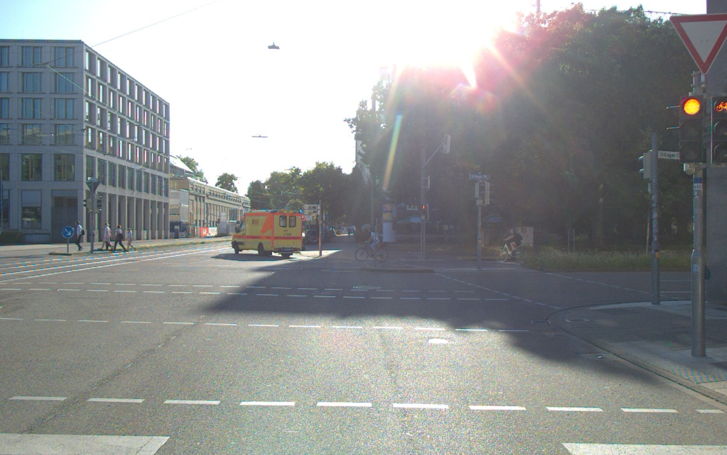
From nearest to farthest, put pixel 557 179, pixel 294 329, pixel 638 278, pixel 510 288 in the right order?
pixel 294 329
pixel 510 288
pixel 638 278
pixel 557 179

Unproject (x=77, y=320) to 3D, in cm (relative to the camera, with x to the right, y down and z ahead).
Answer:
(-474, 147, 1133)

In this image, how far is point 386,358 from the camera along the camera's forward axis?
335 inches

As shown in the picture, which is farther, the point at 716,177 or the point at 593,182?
the point at 593,182

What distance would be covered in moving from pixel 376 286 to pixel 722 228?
29.3ft

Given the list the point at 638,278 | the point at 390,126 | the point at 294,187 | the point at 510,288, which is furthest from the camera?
the point at 294,187

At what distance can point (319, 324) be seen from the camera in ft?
37.6

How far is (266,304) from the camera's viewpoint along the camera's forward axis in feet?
46.5

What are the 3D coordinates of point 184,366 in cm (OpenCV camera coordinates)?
(-203, 151, 774)

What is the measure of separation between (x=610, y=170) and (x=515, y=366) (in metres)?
38.3

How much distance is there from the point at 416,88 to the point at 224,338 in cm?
4038

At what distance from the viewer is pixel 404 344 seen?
9591mm

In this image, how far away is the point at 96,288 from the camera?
665 inches

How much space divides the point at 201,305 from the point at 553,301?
8011 mm

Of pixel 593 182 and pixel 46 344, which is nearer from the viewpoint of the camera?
pixel 46 344

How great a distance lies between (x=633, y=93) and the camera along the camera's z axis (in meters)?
43.8

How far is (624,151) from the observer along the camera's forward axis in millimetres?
48315

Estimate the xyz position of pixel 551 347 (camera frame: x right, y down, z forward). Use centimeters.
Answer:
(268, 163, 967)

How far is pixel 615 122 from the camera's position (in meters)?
42.5

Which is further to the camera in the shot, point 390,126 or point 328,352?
point 390,126

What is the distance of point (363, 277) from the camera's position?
2187cm

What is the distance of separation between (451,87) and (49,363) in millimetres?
39074

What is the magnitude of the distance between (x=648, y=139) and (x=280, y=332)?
117 ft
